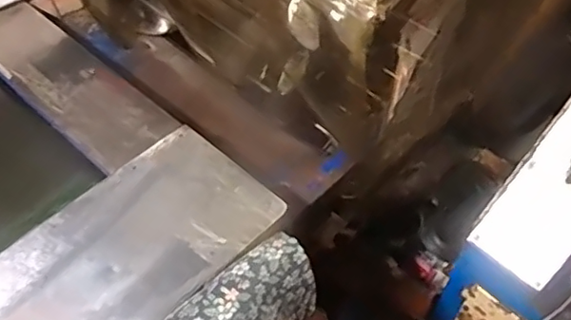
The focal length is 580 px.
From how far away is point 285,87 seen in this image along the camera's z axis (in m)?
0.937

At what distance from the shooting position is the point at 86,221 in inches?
30.60

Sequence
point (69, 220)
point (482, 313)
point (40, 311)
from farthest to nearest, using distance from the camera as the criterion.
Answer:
point (482, 313) > point (69, 220) > point (40, 311)

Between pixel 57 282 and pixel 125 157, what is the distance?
214mm

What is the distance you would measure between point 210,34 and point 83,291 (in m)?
0.470

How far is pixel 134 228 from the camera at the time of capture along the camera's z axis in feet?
2.475

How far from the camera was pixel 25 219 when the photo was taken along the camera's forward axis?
81.3cm

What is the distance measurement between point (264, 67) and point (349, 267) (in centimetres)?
48.2

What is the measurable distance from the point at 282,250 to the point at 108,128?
0.361 meters

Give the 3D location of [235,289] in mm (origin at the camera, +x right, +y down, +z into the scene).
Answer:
(-57, 150, 669)

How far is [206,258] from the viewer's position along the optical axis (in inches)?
28.70

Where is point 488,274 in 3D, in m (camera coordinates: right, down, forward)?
(0.326, 0.185, 0.913)

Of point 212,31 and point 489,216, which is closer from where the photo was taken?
point 489,216

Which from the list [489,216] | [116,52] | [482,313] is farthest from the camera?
[116,52]

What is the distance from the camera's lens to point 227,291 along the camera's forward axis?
66.6cm

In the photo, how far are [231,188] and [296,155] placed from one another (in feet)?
0.710

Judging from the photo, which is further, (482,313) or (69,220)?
(482,313)

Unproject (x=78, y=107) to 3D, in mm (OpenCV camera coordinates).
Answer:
(-327, -82, 933)

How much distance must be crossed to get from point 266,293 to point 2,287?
0.332 meters

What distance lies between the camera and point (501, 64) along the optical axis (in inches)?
45.57

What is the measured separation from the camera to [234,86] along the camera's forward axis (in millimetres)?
1029

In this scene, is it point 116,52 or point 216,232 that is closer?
point 216,232

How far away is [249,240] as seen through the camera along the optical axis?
0.756 meters
